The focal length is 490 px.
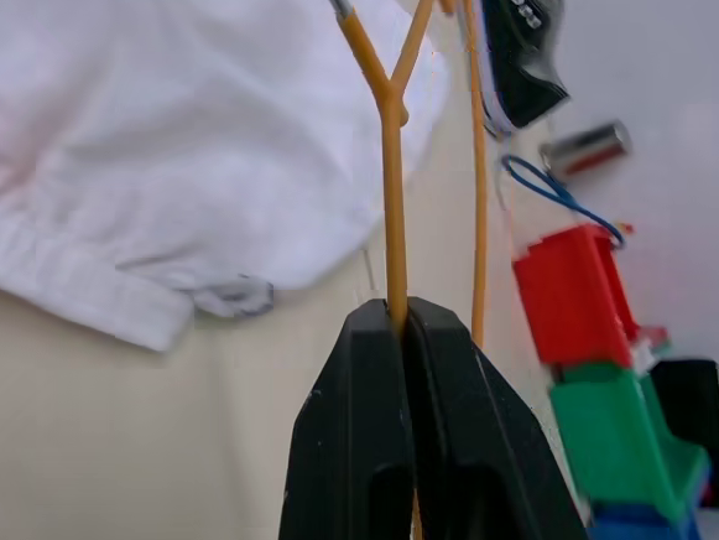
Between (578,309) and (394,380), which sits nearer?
(394,380)

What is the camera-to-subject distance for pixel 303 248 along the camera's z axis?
254 mm

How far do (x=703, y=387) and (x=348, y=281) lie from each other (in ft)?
1.469

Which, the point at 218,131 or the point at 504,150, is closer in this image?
the point at 218,131

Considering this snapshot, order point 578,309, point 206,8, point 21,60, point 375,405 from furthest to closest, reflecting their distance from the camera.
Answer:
point 578,309
point 206,8
point 21,60
point 375,405

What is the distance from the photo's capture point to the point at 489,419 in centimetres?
6.3

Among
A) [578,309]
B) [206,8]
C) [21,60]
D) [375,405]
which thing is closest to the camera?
[375,405]

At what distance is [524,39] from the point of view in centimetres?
50.9

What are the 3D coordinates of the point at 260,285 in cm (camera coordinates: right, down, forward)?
(-4.6, 0.7, 22.6)

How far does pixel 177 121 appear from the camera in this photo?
22.1 cm

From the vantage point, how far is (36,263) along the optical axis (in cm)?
16.8

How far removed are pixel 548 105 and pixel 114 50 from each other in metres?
0.391

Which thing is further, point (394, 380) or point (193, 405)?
point (193, 405)

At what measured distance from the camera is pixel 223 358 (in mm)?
222

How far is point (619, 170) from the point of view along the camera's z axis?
0.579 m

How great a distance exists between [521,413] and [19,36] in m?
0.222

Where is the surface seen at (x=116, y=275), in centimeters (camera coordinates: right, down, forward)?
(-9.5, 0.2, 18.8)

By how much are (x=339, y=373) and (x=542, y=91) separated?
47.1cm

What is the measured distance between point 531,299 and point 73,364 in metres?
0.386

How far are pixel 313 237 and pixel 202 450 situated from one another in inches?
4.62

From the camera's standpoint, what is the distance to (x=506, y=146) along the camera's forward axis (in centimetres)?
52.8

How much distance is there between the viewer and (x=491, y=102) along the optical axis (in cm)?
48.3

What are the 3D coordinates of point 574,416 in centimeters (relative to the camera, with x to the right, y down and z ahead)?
(19.4, 13.2, 44.3)
